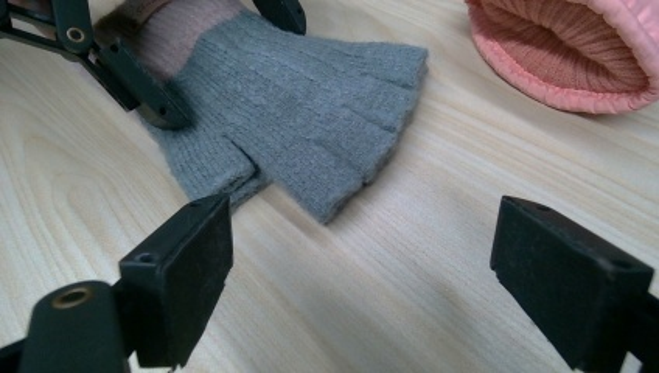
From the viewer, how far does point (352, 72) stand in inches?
6.62

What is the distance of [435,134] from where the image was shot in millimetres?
159

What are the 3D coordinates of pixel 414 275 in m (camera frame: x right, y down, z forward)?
(0.032, 0.034, 0.128)

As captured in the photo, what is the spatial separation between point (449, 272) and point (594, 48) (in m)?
0.112

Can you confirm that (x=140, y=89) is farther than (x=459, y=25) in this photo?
No

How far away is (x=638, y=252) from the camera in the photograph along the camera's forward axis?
0.123 m

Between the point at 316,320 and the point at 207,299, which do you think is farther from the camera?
the point at 316,320

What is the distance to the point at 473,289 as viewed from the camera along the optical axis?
12.3 centimetres

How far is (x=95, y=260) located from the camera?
0.142 meters

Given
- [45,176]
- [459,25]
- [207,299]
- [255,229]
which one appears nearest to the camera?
[207,299]

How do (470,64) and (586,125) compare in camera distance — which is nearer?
(586,125)

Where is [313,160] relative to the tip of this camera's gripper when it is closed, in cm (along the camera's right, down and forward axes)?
(-1.6, -1.7, 3.4)

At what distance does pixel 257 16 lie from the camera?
0.623ft

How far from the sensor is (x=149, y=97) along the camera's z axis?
0.469 ft

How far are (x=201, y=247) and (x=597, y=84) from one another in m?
0.176

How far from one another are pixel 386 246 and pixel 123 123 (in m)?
0.153

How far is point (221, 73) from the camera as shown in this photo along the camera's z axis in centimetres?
17.2

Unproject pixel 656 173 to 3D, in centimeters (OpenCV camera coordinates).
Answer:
(13.5, -0.5, 13.8)

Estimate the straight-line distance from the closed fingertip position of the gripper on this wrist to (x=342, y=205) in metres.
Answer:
0.033

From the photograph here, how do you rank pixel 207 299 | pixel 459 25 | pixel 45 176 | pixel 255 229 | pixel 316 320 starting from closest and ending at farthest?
1. pixel 207 299
2. pixel 316 320
3. pixel 255 229
4. pixel 45 176
5. pixel 459 25

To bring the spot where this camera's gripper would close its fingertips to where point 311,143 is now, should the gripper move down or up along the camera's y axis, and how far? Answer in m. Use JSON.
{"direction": "up", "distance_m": 0.025}

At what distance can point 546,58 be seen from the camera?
0.161 m

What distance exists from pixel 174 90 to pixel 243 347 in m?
0.130

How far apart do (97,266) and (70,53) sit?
0.278ft

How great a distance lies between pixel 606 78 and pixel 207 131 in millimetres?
181

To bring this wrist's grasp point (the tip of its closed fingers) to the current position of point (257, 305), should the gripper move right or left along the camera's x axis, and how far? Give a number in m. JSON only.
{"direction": "left", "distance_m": 0.036}

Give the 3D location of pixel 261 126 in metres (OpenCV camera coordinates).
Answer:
(-0.031, -0.028, 0.157)
